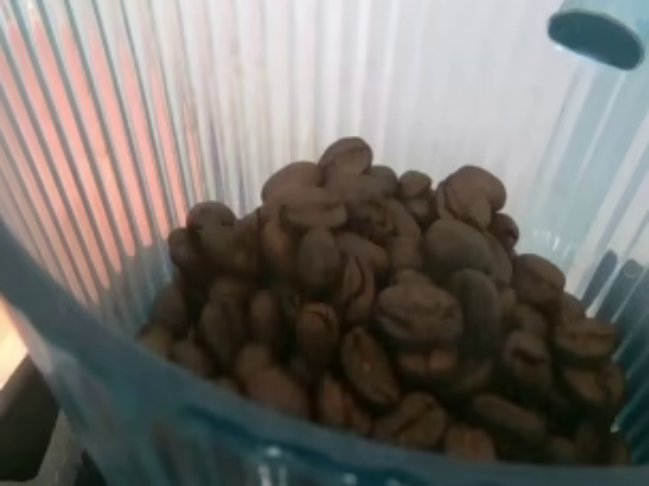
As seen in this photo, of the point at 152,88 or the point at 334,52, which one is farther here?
the point at 334,52

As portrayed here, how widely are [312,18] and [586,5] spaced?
0.160 feet

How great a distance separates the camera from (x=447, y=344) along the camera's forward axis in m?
0.102

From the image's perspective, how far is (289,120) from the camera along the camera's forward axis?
0.463 ft

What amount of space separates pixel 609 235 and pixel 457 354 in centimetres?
4.9

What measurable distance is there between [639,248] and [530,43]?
43 millimetres

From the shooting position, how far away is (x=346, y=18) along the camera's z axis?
0.137 meters

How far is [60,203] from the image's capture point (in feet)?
0.314

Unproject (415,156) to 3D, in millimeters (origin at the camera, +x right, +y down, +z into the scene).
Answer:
(19, -18, 149)

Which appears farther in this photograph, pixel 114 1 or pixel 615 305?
pixel 615 305

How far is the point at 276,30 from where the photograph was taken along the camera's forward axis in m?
0.132

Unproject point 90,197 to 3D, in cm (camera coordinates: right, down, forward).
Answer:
(-3.5, -0.7, 10.4)

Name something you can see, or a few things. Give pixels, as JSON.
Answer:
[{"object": "cup", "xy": [498, 235]}]

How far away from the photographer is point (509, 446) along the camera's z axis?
0.099m

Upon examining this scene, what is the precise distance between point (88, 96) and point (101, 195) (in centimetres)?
1.4

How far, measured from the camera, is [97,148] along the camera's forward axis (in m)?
0.105

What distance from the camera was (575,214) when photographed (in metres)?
0.138

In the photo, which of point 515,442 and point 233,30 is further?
point 233,30
